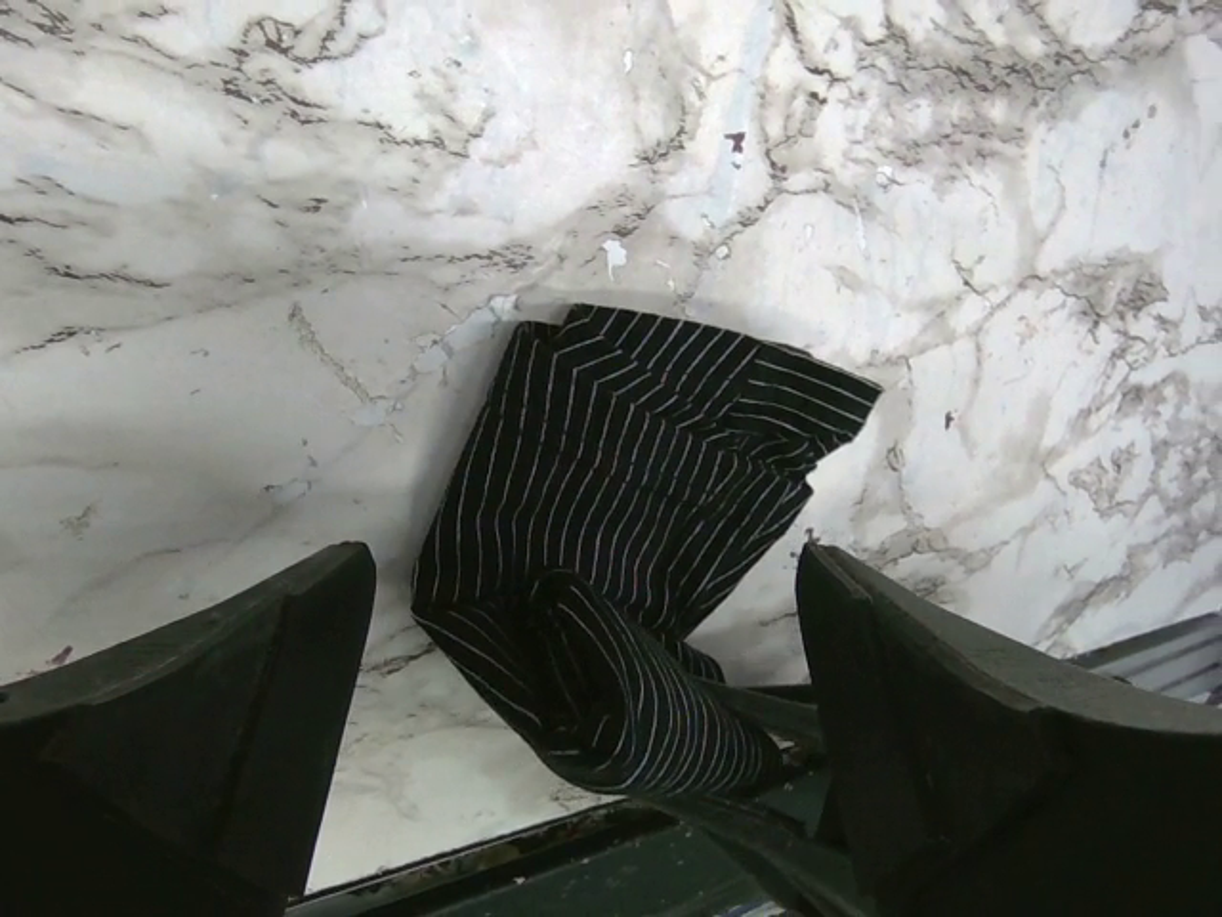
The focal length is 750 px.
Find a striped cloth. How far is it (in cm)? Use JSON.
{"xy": [642, 449], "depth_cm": 20.2}
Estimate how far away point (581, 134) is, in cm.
17.3
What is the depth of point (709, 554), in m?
0.225
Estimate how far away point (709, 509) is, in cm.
22.0
